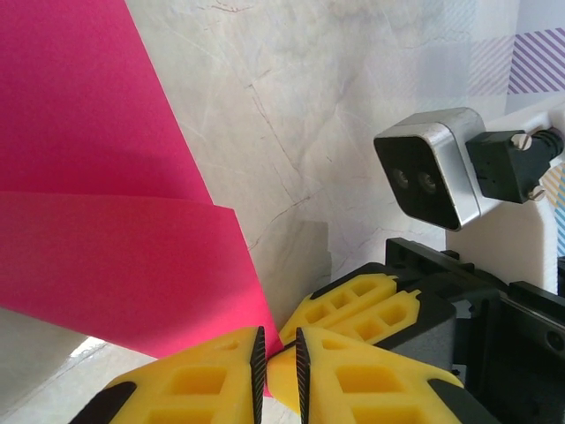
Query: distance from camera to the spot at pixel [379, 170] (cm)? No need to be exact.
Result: About 21 centimetres
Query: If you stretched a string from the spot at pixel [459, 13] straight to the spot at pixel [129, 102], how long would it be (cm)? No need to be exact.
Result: About 30 centimetres
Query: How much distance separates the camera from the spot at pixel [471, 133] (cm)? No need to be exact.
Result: About 12 centimetres
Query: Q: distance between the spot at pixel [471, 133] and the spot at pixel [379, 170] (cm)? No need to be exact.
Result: About 9 centimetres
